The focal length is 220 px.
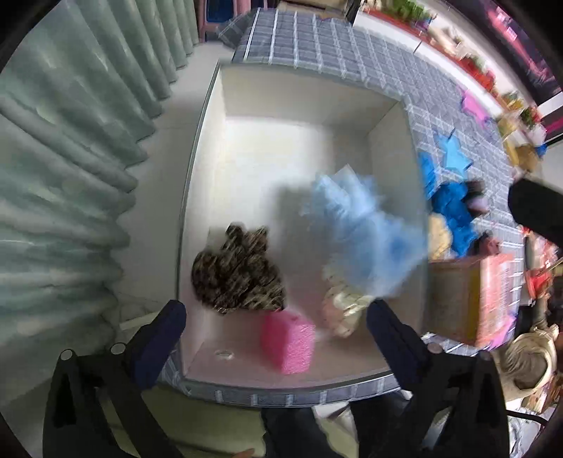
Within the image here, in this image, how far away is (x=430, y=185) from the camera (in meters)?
0.228

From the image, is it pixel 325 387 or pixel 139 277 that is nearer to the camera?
pixel 325 387

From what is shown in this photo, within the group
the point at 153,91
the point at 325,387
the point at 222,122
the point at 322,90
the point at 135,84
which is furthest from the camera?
the point at 153,91

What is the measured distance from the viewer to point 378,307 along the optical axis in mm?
90

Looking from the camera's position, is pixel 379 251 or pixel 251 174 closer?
pixel 379 251

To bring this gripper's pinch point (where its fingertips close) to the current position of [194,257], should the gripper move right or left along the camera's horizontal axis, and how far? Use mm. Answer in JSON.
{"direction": "left", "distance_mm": 67}

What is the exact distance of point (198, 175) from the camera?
0.524 ft

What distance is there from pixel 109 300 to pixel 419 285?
95.3 centimetres

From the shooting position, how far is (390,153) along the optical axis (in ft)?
0.690

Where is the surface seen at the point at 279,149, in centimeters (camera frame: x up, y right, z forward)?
(11.0, 0.5, 24.7)

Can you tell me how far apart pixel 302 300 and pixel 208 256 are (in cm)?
11.3

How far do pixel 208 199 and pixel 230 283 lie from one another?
0.289 feet

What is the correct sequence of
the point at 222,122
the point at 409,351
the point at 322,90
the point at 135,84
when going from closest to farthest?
the point at 409,351
the point at 322,90
the point at 222,122
the point at 135,84

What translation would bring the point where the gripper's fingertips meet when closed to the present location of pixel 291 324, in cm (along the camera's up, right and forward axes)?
(-3.2, 1.3, 3.2)

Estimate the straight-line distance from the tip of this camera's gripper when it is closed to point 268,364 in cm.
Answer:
8.4

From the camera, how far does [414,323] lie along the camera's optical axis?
157 mm

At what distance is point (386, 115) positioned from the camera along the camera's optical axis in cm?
20.6

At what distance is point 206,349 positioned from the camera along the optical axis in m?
0.185

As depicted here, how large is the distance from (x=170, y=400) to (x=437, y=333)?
2.805ft

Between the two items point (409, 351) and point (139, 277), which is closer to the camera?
point (409, 351)

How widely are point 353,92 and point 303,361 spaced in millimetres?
267

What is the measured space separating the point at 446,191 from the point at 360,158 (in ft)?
0.472

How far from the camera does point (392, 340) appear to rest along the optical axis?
0.240ft

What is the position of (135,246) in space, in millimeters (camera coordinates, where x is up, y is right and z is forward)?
(-26, -559, 732)

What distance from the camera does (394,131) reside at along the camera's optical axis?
19.6 cm

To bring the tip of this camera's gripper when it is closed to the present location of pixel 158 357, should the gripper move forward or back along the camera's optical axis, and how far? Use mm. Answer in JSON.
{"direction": "back", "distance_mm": 62}

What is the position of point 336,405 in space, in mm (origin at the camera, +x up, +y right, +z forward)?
(-729, 267, 719)
